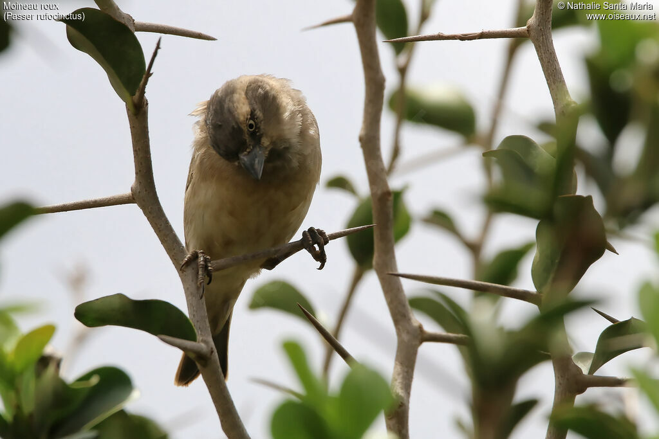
what length is the thin twig at (278,250)
Measure in centimeters. Tell me briefly.
Roughly 7.2 centimetres.
What's the end-to-end length of the green leaf at (137,315), in centimeters? Tell me briefly.
About 4.5 centimetres.
Please determine how far apart the thin twig at (278,250) and the green leaf at (137,315) are. Measure in centimeters. Tell me briefly.
About 8.4 centimetres.
How far is the thin twig at (278,250) from me, looking through this camera, in centimeters? Answer in a sentence.
It's roughly 46.5 centimetres from the lens.
